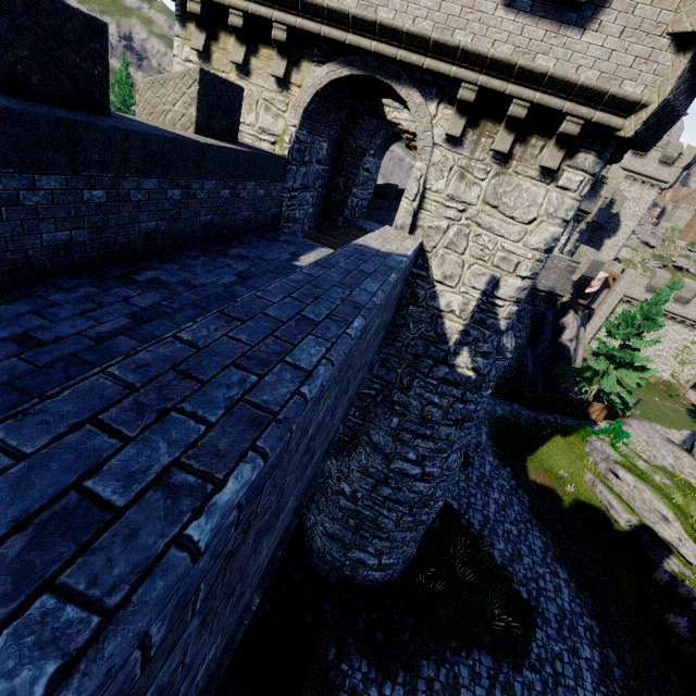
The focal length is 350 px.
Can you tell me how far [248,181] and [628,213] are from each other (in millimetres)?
50991

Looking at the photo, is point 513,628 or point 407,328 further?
point 513,628

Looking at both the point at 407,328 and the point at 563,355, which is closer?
the point at 407,328

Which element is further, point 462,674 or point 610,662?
point 610,662

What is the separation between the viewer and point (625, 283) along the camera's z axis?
127 feet

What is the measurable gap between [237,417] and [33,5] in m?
4.86

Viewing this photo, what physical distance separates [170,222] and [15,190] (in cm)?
216

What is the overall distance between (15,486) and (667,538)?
23.8 metres

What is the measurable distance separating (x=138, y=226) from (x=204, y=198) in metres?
1.46

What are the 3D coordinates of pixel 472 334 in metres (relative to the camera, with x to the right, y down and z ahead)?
(3.13, -0.34, 8.75)

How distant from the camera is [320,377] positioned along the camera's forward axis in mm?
2154

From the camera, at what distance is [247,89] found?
795 cm

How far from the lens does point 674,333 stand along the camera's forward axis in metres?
39.8

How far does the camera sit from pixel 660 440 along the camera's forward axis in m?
24.9

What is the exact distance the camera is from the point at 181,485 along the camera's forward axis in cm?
129

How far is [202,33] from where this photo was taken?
765 cm

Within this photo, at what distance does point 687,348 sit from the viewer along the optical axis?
4003 centimetres

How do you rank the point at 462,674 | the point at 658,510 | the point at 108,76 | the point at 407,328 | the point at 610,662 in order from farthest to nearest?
1. the point at 658,510
2. the point at 610,662
3. the point at 462,674
4. the point at 407,328
5. the point at 108,76

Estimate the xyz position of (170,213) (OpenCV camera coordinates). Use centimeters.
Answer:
(-274, -207, 537)

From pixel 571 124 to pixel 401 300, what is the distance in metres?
4.59

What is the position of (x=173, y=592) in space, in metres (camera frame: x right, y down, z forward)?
(-0.52, 0.72, 1.03)

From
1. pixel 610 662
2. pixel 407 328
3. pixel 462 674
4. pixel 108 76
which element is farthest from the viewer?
pixel 610 662

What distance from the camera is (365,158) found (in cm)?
1488
